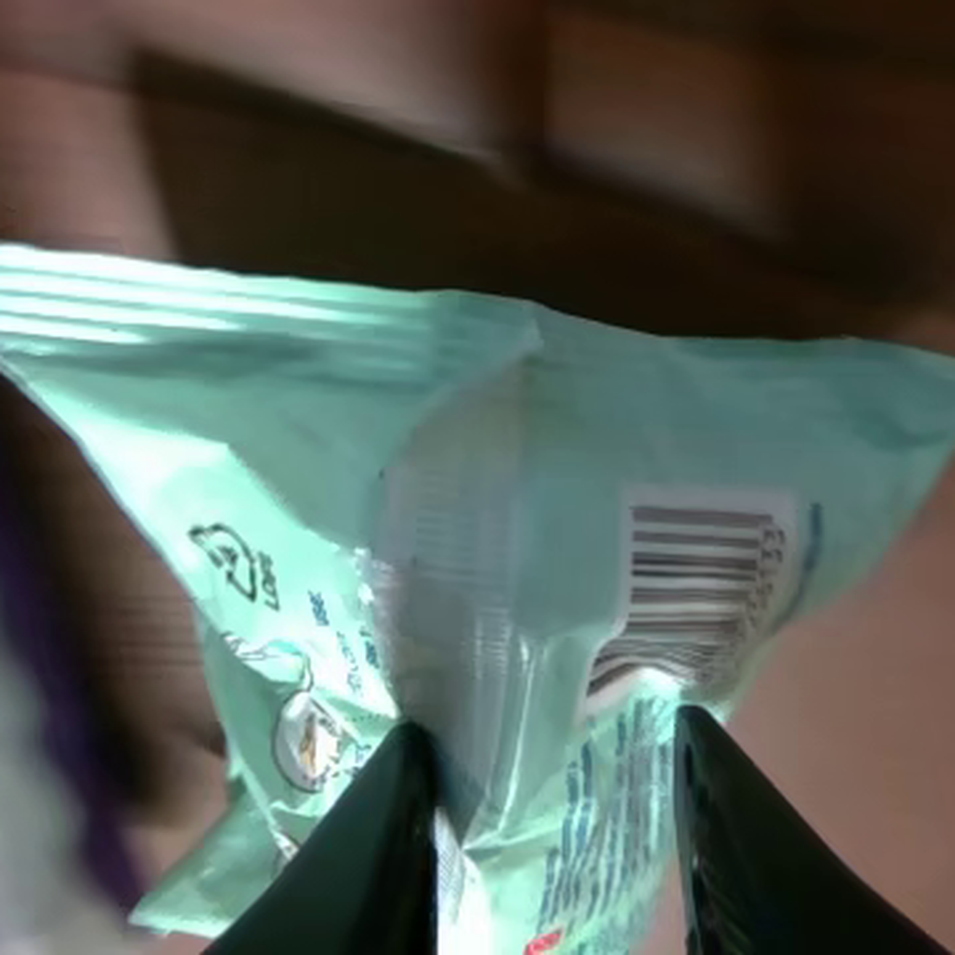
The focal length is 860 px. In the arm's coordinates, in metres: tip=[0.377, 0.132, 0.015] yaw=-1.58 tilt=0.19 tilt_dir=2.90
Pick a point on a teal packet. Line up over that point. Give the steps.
Teal packet: at (346, 449)
Where the gripper would land: (543, 634)
Gap right in the picture ≈ -0.018 m
Gap up in the picture ≈ 0.037 m
Picture right, in the arm's axes = (cos(yaw), sin(yaw)) = (cos(-1.58), sin(-1.58)) = (-0.009, -1.000)
Picture up, in the arm's axes = (-sin(yaw), cos(yaw)) = (1.000, -0.009)
Move = gap right · picture right + gap up · picture up = -0.018 · (-0.009, -1.000) + 0.037 · (1.000, -0.009) = (0.037, 0.018) m
Goal = tip + move = (0.377, 0.132) + (0.037, 0.018) = (0.414, 0.150) m
Length of the move = √(0.037² + 0.018²) = 0.041 m
Lined up before the move (within 0.02 m)? 0.041 ≥ 0.02, so no
